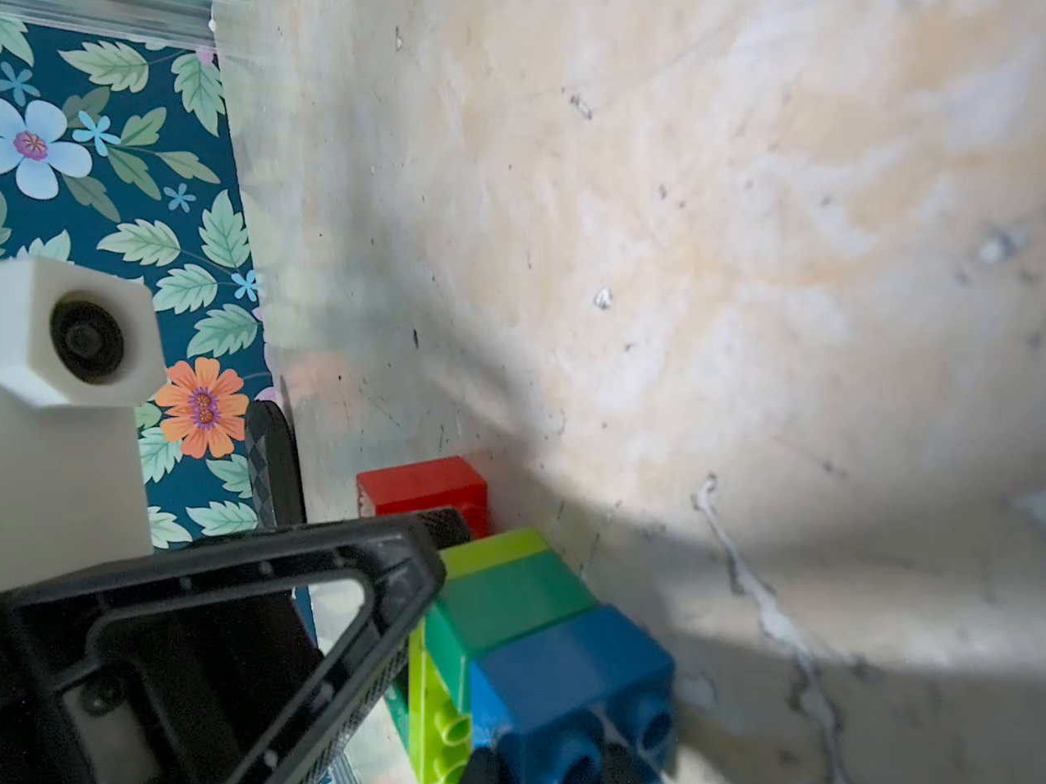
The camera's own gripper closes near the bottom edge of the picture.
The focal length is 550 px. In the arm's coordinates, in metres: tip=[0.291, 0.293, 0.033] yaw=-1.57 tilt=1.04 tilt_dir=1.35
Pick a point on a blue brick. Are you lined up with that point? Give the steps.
Blue brick: pixel (565, 690)
Going straight down, the gripper lands at: (645, 722)
Gap right in the picture ≈ 0.003 m
Gap up in the picture ≈ 0.016 m
Picture right, in the arm's axes = (cos(yaw), sin(yaw)) = (cos(-1.57), sin(-1.57)) = (0.001, -1.000)
Picture up, in the arm's axes = (-sin(yaw), cos(yaw)) = (1.000, 0.001)
Move = gap right × picture right + gap up × picture up = 0.003 × (0.001, -1.000) + 0.016 × (1.000, 0.001) = (0.016, -0.003) m
Target = tip + move = (0.291, 0.293) + (0.016, -0.003) = (0.307, 0.290) m
Length of the move = √(0.016² + (-0.003)²) = 0.016 m
Lined up (within 0.02 m)? 0.016 < 0.02, so yes
